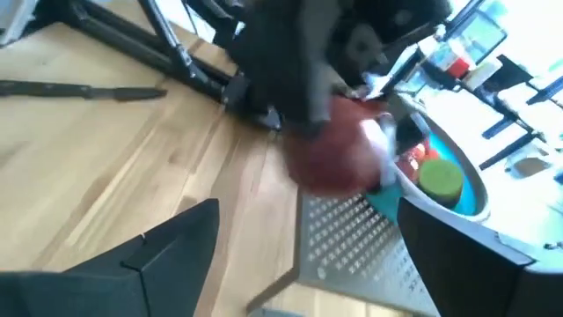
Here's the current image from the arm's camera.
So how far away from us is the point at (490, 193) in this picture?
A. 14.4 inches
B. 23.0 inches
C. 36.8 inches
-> A.
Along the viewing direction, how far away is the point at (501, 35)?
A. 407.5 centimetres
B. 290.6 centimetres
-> B.
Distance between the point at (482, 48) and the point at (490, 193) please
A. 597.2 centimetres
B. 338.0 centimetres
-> B.
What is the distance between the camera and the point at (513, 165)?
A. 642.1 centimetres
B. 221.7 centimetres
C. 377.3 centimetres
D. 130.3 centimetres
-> C.
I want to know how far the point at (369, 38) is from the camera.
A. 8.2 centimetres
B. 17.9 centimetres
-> B.
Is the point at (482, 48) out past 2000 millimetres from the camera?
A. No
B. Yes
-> B.
